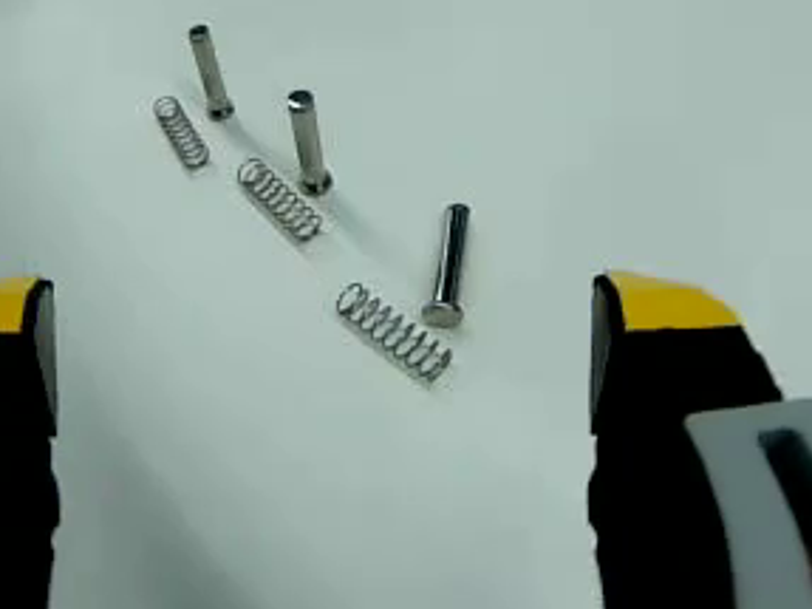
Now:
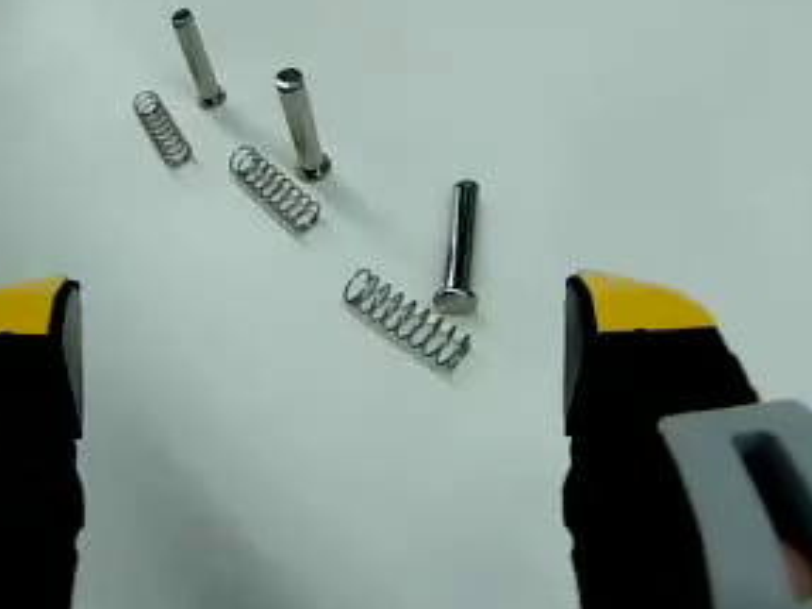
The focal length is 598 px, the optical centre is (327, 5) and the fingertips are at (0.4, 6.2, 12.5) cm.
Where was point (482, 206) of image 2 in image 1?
[472, 229]
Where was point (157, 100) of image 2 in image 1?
[176, 106]
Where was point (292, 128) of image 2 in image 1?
[299, 145]
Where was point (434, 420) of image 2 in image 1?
[415, 432]
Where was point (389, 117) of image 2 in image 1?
[389, 136]
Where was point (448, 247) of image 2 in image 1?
[438, 264]
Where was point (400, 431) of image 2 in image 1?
[383, 436]
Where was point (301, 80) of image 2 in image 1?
[311, 102]
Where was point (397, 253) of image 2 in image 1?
[390, 267]
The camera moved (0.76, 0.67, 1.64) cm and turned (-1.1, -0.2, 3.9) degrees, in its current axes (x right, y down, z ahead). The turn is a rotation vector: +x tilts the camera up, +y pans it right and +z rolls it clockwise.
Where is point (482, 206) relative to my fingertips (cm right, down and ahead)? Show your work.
Same point in image 1: (472, 229)
Lens distortion: too large to triangulate
Depth ≈ 23.8 cm
Right of the camera ≈ 6.6 cm
Down from the camera ≈ 8.6 cm
Offset = (right, down, depth) − fingertips = (6.6, 8.6, 23.8) − (0.4, 6.2, 12.5) = (6.2, 2.4, 11.3) cm
Is that point where the fingertips would close? no
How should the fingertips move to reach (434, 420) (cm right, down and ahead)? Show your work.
Same point in image 1: (415, 432)
Lens distortion: too large to triangulate
Depth ≈ 16.5 cm
Right of the camera ≈ 3.6 cm
Down from the camera ≈ 14.1 cm
Offset = (right, down, depth) − fingertips = (3.6, 14.1, 16.5) − (0.4, 6.2, 12.5) = (3.2, 7.9, 4.0) cm
Is that point where the fingertips would close? no
